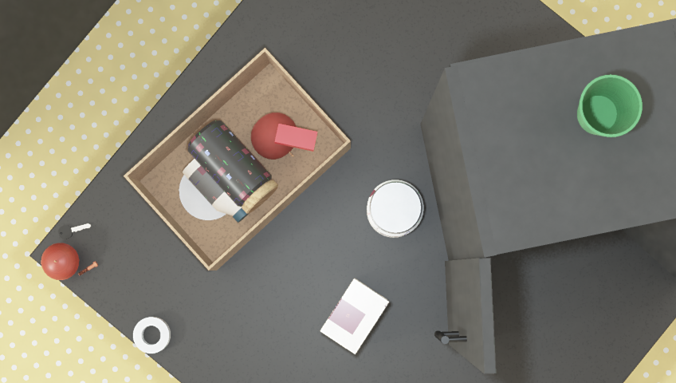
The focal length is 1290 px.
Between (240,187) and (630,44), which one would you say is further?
(240,187)

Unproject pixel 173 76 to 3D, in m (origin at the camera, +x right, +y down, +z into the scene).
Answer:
(-0.356, -0.248, 2.800)

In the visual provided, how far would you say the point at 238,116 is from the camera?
2.151 metres

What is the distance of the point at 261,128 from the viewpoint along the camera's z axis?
2078mm

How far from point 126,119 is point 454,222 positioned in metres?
1.147

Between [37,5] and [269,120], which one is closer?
[269,120]

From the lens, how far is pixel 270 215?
80.31 inches

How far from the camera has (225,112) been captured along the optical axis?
2151 mm

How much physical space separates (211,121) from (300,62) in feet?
0.581

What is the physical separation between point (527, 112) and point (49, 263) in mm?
905

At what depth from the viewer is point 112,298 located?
7.017ft

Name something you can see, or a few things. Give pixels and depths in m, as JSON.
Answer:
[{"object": "jar", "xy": [232, 166], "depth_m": 2.027}]

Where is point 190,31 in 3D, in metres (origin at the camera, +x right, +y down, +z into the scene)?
(-0.321, -0.347, 2.805)

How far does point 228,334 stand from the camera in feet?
6.996

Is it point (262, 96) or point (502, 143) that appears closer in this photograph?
point (502, 143)

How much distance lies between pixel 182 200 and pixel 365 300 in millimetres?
379

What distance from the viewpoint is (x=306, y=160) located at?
7.036 feet

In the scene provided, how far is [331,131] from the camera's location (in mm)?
2147
